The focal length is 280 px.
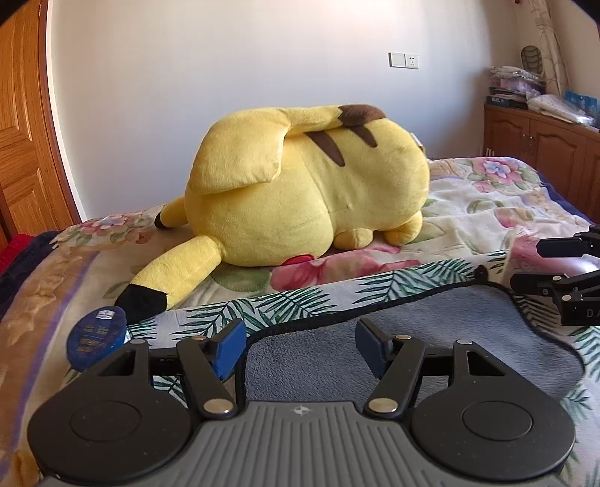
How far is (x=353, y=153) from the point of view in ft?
1.19

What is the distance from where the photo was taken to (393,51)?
3.462 feet

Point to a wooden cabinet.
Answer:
[544, 150]

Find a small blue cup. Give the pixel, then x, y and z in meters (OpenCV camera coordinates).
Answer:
[98, 337], at (-0.168, 0.064, 0.176)

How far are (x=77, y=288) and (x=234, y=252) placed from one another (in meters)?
0.28

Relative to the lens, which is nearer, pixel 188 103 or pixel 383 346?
pixel 383 346

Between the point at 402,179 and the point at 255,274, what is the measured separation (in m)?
0.24

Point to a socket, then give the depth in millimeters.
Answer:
(400,61), 1085 millimeters

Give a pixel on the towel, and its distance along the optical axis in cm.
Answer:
(331, 359), 21.7 cm

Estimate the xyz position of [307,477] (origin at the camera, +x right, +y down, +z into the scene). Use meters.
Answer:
(0.001, 0.039, 0.039)

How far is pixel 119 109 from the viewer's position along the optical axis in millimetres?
1009

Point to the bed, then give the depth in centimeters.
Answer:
[488, 210], 47.0 centimeters

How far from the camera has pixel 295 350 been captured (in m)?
0.23

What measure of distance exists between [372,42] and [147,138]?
120.5 centimetres

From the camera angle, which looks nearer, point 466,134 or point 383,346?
point 383,346

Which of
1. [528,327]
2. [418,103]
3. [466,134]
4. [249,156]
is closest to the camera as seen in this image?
[528,327]

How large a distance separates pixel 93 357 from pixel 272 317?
0.18 meters

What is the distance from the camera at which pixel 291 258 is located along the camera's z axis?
372 millimetres

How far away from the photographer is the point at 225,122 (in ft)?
1.06

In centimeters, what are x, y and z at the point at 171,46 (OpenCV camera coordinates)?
(-61.1, -99.3, 90.3)

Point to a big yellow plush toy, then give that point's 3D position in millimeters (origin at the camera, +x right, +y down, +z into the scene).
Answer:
(300,187), at (-4, -92, 352)

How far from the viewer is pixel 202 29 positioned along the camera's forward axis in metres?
0.89

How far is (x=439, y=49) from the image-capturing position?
1.05 meters
